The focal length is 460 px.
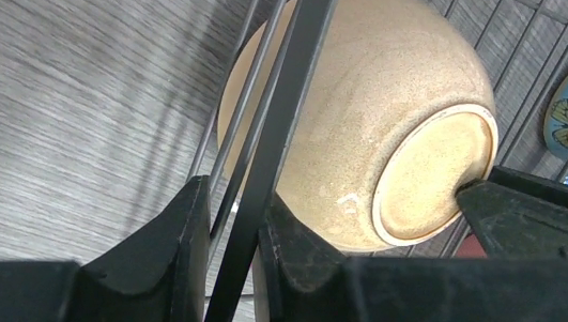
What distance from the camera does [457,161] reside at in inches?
6.77

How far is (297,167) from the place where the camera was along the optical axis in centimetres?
15.8

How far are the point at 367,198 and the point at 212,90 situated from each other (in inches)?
3.52

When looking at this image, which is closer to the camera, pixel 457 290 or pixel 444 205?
pixel 457 290

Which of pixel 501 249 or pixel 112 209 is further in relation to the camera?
pixel 112 209

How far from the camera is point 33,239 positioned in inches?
7.92

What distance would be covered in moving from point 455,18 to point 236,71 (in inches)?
5.44

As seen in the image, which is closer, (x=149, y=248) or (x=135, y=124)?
(x=149, y=248)

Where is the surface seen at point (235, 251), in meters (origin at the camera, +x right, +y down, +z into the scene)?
(-0.011, 0.020, 0.103)

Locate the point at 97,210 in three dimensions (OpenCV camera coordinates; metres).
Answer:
(-0.087, 0.023, 0.210)

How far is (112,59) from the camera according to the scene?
17.9cm

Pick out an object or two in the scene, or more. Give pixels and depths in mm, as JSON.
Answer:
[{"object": "rack", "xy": [317, 31], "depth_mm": 92}, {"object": "bowl", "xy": [382, 117], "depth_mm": 152}]

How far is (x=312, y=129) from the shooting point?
0.502 feet

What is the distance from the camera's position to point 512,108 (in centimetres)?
32.2

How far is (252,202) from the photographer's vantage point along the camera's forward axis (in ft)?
0.333

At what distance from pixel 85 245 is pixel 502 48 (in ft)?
0.857

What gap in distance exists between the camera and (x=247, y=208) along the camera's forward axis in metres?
0.102
